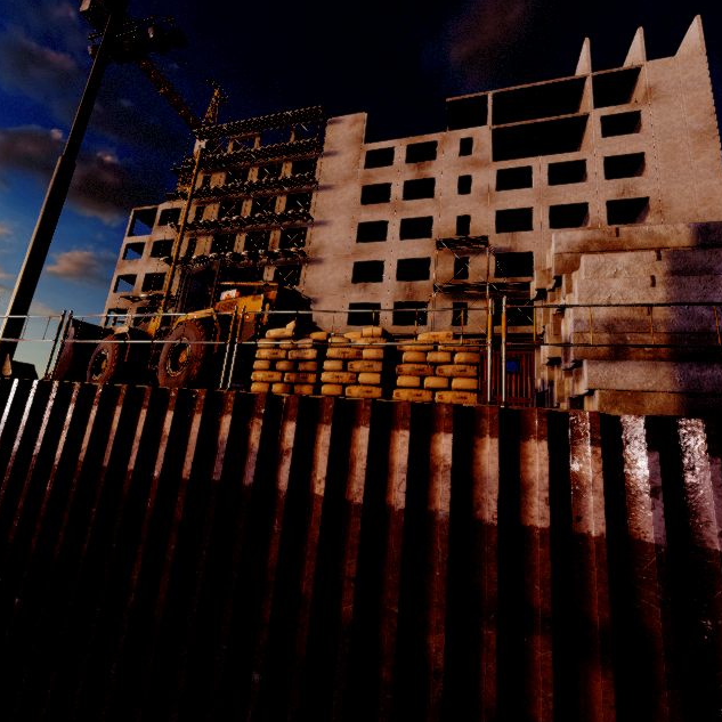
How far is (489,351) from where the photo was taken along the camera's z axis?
466 cm

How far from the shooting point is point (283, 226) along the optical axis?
3632 centimetres

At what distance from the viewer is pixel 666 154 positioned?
27.8m

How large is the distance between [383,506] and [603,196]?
110 ft

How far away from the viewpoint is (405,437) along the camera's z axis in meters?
4.37

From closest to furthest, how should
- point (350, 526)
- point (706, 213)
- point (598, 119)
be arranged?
point (350, 526)
point (706, 213)
point (598, 119)

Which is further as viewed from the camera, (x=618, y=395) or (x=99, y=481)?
(x=99, y=481)

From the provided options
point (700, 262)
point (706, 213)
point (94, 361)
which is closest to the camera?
point (700, 262)

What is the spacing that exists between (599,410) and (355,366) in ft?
11.0

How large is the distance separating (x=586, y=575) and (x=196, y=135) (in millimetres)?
51875

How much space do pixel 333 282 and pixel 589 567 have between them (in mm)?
31250

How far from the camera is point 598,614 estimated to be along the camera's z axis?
11.4 ft

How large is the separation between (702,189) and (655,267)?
3213 cm

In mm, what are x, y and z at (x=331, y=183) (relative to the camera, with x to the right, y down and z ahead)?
(-2936, -17557, 36019)

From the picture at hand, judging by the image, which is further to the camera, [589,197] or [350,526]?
[589,197]

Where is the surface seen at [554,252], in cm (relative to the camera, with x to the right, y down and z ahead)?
(305, -171, 575)

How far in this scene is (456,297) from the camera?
97.0 ft

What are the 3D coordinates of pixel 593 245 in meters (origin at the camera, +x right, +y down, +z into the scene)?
(3.57, -1.77, 5.61)

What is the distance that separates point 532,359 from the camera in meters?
19.2

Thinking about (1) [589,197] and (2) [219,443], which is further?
(1) [589,197]

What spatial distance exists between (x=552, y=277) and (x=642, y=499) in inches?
135

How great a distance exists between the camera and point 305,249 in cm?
3488

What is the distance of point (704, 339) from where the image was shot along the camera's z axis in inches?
173
